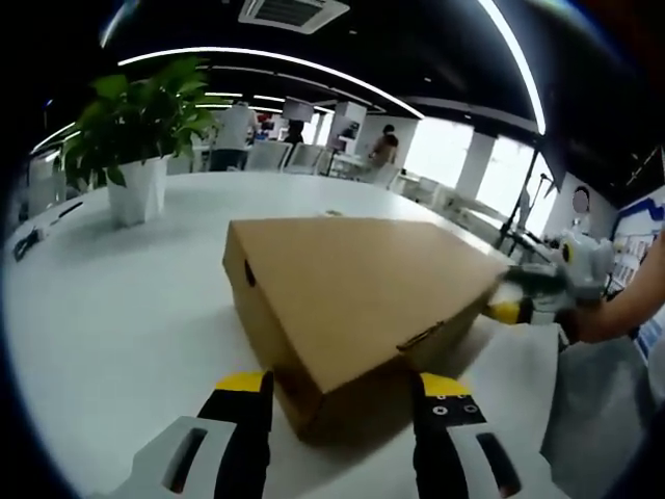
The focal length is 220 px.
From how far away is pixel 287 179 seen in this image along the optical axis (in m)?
0.82

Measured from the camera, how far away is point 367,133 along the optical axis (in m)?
5.35

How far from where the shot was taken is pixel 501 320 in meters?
0.21

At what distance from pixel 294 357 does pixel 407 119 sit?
6.14 metres

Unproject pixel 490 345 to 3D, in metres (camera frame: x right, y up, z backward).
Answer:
(0.211, -0.108, -0.249)

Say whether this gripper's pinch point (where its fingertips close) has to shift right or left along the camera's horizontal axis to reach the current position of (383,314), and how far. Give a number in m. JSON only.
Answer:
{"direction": "right", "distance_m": 0.024}

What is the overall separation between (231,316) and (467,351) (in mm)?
276

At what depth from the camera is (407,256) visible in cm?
18.0

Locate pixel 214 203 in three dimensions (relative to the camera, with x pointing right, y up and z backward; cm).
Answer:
(-31.0, 16.0, -44.4)

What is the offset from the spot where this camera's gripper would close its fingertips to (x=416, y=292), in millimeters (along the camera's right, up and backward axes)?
(50, 36, -12)

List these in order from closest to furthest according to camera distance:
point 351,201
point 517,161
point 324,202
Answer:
1. point 324,202
2. point 351,201
3. point 517,161

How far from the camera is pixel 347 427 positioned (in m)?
0.13

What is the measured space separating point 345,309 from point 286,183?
2.504 feet

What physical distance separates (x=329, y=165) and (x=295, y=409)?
402.2 cm

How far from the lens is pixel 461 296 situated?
0.14m

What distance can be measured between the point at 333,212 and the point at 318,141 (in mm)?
5823

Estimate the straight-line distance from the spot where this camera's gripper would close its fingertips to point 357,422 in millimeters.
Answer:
70

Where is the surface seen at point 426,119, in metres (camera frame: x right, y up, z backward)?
(2.045, 3.720, -4.195)

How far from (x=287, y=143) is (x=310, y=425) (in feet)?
7.67

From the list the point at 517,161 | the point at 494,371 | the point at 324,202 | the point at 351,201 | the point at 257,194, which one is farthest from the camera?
the point at 517,161

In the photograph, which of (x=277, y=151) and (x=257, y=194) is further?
(x=277, y=151)

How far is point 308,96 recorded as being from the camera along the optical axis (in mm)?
4750

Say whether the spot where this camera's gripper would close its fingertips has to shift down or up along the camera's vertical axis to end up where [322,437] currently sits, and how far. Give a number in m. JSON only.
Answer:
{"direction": "down", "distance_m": 0.069}

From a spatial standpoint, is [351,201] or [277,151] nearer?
[351,201]

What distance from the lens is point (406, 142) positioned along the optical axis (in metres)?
4.70

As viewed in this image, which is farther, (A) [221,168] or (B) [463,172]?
(B) [463,172]

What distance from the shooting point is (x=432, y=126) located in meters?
4.14
